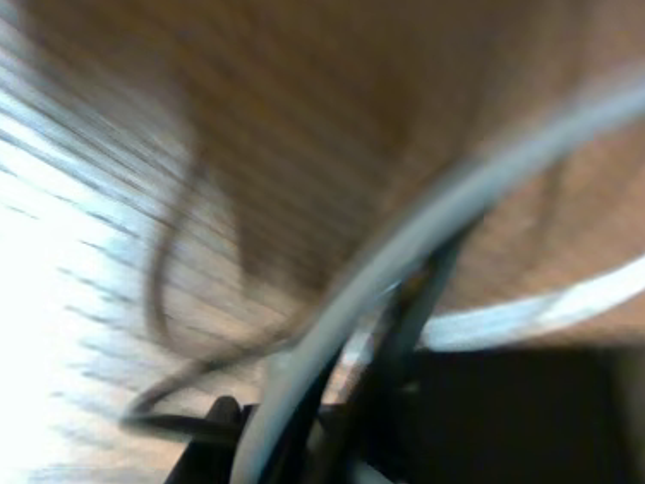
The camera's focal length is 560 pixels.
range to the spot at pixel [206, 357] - 5 inches
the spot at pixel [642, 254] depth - 5 inches
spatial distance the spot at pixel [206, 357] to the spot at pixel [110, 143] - 2 inches
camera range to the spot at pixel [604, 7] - 4 inches
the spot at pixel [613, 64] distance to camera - 4 inches
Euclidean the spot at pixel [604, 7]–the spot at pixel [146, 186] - 3 inches
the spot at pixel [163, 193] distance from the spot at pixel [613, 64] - 3 inches
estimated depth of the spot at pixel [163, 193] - 3 inches
